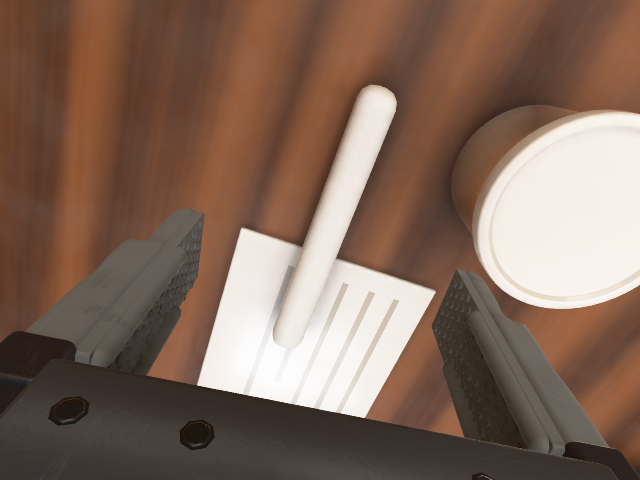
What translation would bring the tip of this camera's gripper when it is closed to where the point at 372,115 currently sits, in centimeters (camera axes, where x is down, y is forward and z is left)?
(-7.7, 5.4, -2.6)

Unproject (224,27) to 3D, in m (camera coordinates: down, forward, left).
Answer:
(-0.113, 0.212, 0.051)

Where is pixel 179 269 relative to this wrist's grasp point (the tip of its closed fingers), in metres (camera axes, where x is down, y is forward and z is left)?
(-0.003, -0.029, 0.046)

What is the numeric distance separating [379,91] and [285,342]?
168 mm

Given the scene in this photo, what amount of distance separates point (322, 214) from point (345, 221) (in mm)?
14

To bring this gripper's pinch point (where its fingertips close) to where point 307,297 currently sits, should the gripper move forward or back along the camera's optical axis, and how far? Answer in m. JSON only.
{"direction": "forward", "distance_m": 0.101}

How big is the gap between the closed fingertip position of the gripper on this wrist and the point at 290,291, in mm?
108

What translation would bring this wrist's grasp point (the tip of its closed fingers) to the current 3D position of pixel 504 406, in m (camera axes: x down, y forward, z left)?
(0.030, -0.051, -0.046)

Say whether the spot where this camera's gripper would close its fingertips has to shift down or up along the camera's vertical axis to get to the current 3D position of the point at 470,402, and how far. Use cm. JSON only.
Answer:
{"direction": "down", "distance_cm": 3.6}

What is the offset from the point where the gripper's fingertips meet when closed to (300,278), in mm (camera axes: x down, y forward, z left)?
(12, 96, 14)

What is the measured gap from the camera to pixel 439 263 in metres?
0.268

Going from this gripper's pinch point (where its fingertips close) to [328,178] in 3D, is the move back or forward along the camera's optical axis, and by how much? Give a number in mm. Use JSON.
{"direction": "forward", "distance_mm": 77}

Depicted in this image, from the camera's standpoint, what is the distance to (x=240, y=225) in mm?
262

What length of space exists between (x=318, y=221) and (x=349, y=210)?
0.064 ft

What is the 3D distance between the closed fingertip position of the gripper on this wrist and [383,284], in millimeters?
129

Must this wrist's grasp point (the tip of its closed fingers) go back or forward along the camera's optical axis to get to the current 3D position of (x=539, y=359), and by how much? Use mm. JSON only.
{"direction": "back", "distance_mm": 44}

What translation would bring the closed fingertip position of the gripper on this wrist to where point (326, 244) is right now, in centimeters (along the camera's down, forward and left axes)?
(-1.0, 8.5, -0.2)

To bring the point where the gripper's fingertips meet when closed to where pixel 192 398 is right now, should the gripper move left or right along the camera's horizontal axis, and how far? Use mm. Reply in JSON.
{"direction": "left", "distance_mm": 21}

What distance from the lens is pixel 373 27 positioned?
0.209 meters

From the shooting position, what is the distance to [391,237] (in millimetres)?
261
